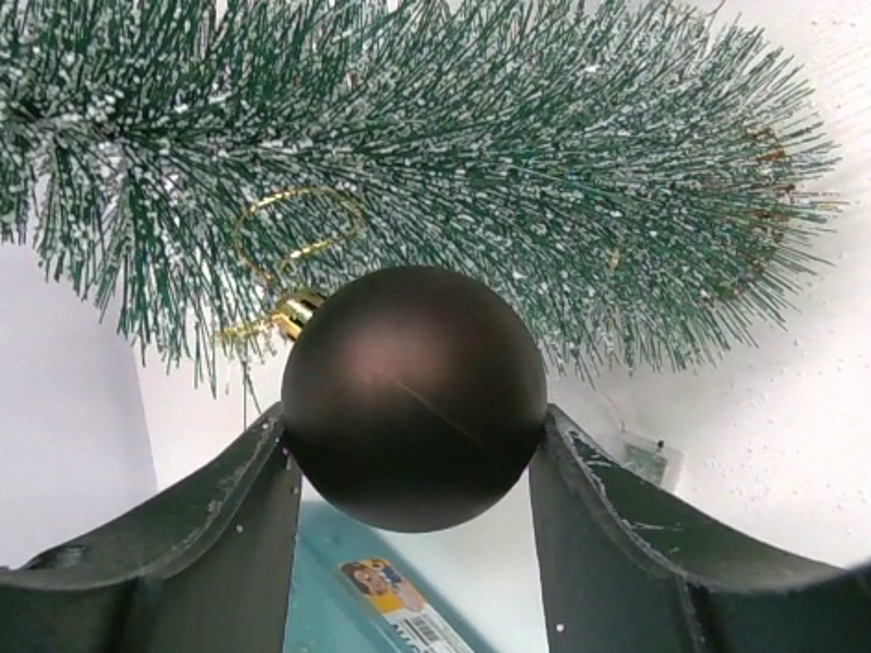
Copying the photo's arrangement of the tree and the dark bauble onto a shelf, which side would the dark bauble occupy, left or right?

right

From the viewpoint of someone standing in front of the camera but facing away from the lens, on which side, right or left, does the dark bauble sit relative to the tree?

right

